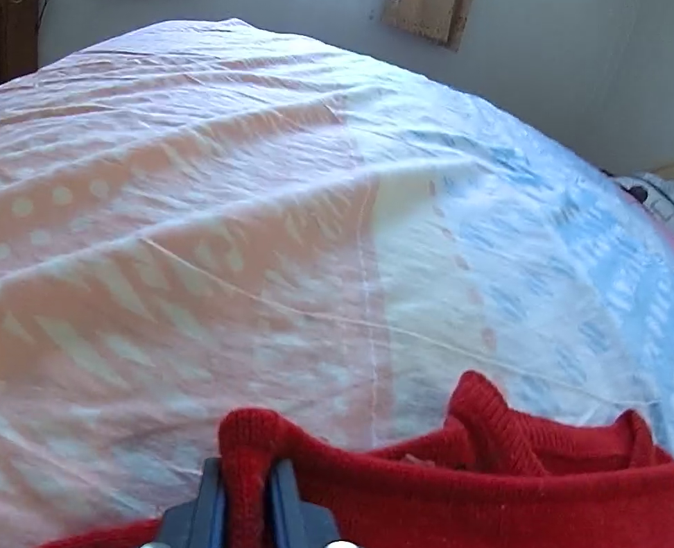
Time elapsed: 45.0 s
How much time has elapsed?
The time elapsed is 45.0 seconds.
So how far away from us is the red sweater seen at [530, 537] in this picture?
12.1 cm
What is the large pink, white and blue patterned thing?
A bedspread
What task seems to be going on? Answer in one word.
Folding
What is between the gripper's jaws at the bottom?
Red knitted fabric
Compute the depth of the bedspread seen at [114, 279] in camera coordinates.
13.3 cm
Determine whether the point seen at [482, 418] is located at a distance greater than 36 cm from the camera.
no
